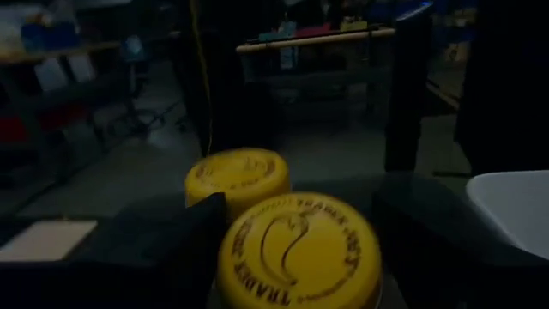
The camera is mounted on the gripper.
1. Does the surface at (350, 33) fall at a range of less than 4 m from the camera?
Yes.
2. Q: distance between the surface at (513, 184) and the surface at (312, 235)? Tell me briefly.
The estimated distance from the surface at (312, 235) to the surface at (513, 184) is 0.16 m.
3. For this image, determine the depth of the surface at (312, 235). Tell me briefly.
The surface at (312, 235) lies at roughly 0.08 m from the camera.
